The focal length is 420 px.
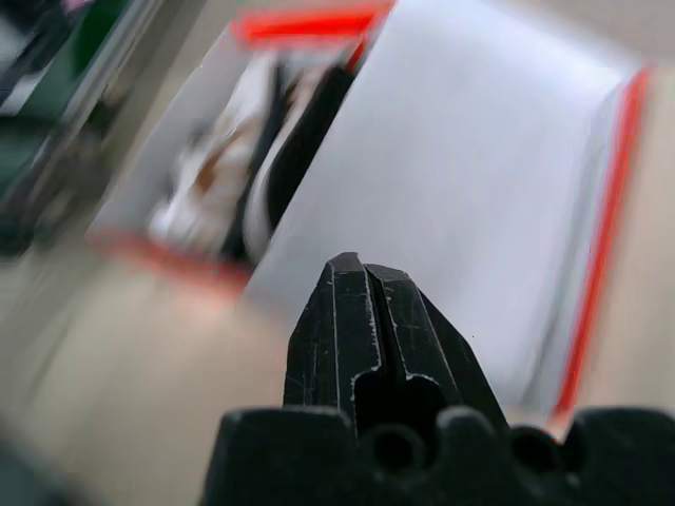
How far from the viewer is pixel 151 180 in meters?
0.291

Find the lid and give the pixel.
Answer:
[463, 190]

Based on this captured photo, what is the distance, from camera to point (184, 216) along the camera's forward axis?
26.3 cm

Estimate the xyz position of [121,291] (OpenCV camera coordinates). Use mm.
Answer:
(-175, 33, 339)

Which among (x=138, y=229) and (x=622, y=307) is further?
(x=138, y=229)

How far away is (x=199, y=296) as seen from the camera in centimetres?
30.4

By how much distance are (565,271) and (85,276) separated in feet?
1.217

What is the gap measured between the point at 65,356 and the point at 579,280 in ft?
1.188

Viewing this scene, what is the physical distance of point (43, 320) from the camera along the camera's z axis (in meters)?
0.359

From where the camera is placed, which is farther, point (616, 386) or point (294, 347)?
point (616, 386)

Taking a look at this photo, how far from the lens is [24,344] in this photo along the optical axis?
1.162ft

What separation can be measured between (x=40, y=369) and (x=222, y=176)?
23.1 cm

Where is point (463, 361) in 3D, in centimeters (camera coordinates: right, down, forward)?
(2.0, 1.7, 6.5)

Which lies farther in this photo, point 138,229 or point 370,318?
point 138,229

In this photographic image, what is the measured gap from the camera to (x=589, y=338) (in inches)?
7.30

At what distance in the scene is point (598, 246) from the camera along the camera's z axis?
199mm

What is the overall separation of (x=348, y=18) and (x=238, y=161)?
12.0cm

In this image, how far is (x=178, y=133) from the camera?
306 millimetres
